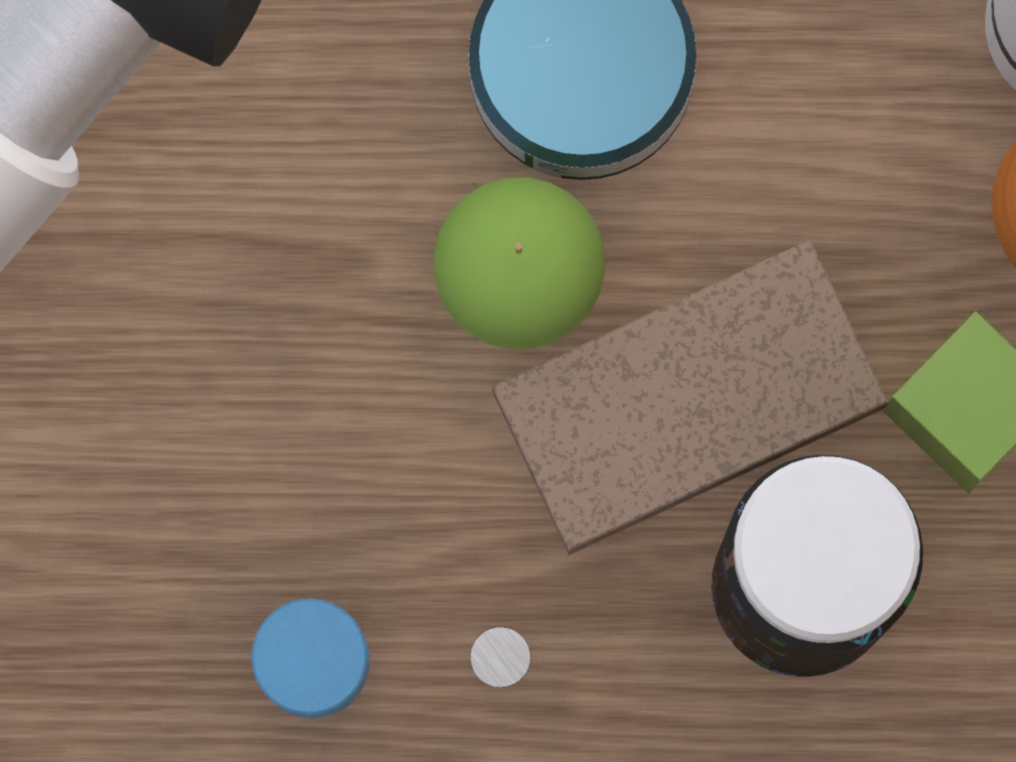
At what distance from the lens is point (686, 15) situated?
163.8 cm

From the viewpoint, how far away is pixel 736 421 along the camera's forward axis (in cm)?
162.9

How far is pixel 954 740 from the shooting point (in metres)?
1.633

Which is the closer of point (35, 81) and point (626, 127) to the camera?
point (35, 81)

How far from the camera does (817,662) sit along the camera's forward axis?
1.554 m

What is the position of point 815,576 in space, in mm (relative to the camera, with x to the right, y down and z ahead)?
(104, 66, 1488)

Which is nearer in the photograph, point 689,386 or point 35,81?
point 35,81

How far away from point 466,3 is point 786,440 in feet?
0.685

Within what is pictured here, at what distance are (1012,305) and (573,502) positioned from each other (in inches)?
7.23

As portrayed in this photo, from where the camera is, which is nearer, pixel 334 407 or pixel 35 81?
pixel 35 81

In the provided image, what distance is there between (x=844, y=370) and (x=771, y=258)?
0.164 feet

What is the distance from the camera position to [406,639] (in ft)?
5.381

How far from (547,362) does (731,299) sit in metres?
0.073

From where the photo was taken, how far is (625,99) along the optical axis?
1631 millimetres

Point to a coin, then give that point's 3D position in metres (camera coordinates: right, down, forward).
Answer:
(500, 657), at (-0.003, 0.103, 1.637)

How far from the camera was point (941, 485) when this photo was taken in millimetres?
1646

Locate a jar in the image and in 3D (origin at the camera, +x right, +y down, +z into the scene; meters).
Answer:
(816, 565), at (0.104, 0.062, 1.488)

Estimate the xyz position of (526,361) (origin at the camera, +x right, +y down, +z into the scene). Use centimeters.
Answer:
(0.7, -0.7, 165.4)

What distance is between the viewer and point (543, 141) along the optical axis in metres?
1.629
